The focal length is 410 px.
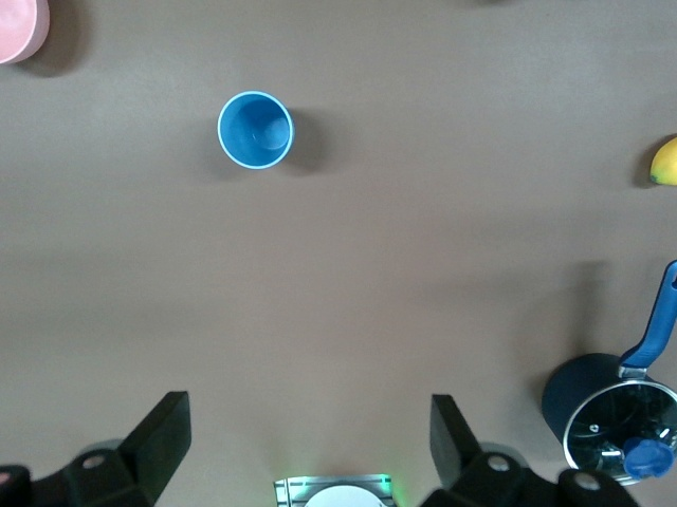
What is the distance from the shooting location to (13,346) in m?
0.616

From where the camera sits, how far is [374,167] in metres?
0.543

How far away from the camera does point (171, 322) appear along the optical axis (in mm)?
605

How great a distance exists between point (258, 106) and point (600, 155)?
447 millimetres

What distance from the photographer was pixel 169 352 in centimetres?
61.9

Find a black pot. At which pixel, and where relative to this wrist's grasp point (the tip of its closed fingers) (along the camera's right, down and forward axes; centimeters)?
(607, 416), offset (39.0, 17.1, 41.3)

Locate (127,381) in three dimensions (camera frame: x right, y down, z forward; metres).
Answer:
(-0.333, 0.198, 0.634)

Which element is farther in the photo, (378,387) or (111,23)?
(378,387)

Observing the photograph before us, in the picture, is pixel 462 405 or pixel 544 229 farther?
pixel 462 405

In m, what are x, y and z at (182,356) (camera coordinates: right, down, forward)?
(-0.242, 0.155, 0.621)

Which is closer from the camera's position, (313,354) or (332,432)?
(313,354)

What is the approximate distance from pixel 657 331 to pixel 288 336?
491 millimetres

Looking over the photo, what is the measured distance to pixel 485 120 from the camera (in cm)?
52.6

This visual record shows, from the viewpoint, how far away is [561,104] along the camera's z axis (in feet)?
1.706

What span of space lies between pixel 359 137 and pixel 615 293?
0.436 meters

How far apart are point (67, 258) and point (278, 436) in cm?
41.9

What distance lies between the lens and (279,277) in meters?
0.585

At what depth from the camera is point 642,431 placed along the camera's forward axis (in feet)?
1.862
